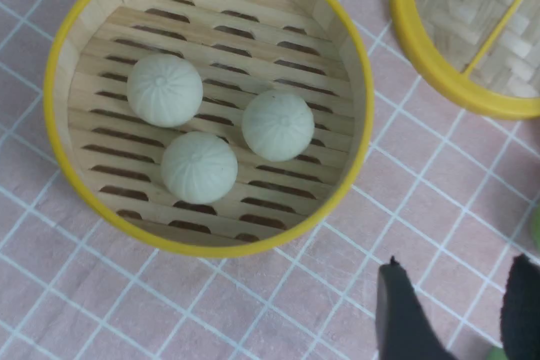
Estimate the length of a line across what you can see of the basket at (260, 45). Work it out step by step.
True span ≈ 21.5 cm
Opposite edges: (47, 128), (371, 128)
Apparent span = 371 - 47 = 324 px
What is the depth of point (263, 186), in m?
0.336
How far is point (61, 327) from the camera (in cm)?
34.0
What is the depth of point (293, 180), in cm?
33.4
